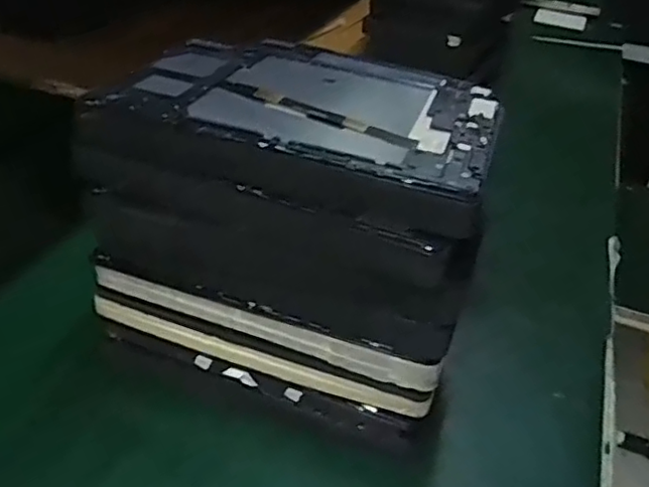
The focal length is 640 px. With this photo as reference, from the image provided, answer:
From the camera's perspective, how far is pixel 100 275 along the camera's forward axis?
0.444m

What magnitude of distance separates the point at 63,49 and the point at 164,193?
72.1 centimetres

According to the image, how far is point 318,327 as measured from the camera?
400 millimetres

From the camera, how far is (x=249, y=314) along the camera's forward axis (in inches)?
16.38

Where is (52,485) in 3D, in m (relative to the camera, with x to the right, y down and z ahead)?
(-0.163, 0.146, 0.386)

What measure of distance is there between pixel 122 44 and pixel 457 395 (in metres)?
0.811

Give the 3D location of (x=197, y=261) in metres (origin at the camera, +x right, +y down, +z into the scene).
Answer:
(-0.081, 0.011, 0.410)

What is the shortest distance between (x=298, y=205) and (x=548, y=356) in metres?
0.280

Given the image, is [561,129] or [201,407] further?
[561,129]

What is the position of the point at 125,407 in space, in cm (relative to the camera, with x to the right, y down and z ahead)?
(-15.4, 12.7, 49.8)

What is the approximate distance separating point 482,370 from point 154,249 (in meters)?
0.268

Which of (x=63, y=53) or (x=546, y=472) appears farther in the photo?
(x=63, y=53)

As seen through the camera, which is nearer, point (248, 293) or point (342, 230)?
point (342, 230)

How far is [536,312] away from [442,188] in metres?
0.252

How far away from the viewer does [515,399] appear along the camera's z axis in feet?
1.613

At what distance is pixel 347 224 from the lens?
35.3 cm

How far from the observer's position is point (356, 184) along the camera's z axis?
34.4cm

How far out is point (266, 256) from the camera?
38.4cm

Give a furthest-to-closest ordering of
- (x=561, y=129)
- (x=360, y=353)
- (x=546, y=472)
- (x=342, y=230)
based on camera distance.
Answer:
1. (x=561, y=129)
2. (x=546, y=472)
3. (x=360, y=353)
4. (x=342, y=230)

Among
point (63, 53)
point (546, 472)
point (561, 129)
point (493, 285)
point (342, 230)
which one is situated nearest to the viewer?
point (342, 230)

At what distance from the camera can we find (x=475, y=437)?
0.467 metres

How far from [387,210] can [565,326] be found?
0.902 ft

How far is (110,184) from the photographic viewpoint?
0.398m
